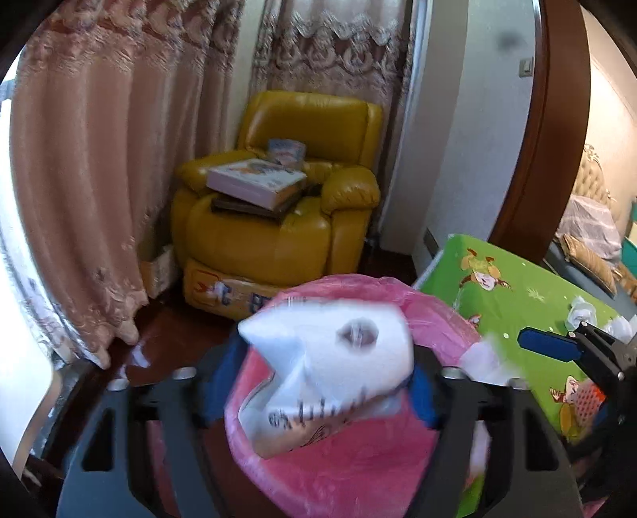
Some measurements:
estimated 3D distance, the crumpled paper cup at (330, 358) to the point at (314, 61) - 183.9 cm
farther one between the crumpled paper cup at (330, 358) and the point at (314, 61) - the point at (314, 61)
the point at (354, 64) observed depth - 122.9 cm
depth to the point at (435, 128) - 120.0 cm
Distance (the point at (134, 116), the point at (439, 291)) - 114.9 cm
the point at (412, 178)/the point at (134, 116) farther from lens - the point at (412, 178)
